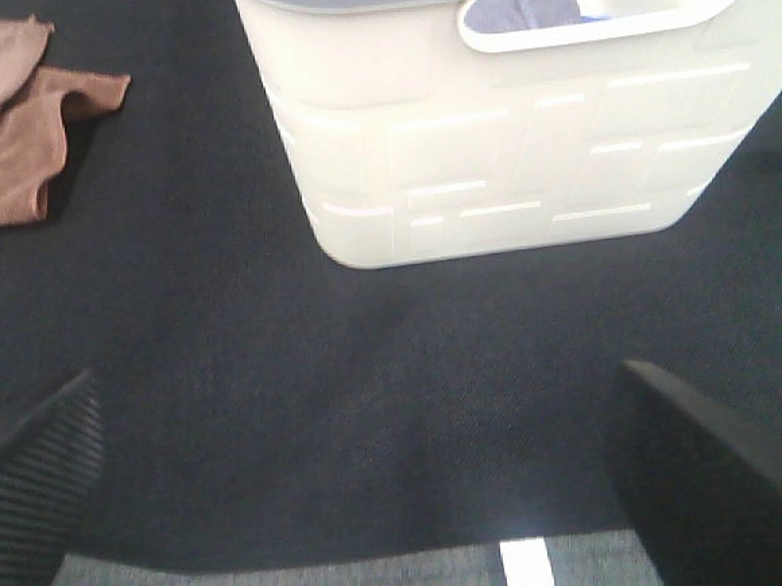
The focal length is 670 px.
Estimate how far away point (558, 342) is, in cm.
35.1
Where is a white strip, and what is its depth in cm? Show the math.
Position in the image: (526, 558)
Endpoints: (503, 566), (549, 561)
Apparent span = √((549 − 503)² + (566 − 561)²) = 46 px
True span ≈ 2.0 cm
Distance = focal length × true span ÷ apparent span = 670 × 2.0 ÷ 46 = 29.1 cm
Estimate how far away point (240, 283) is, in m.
0.380
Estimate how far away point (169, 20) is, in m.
0.508
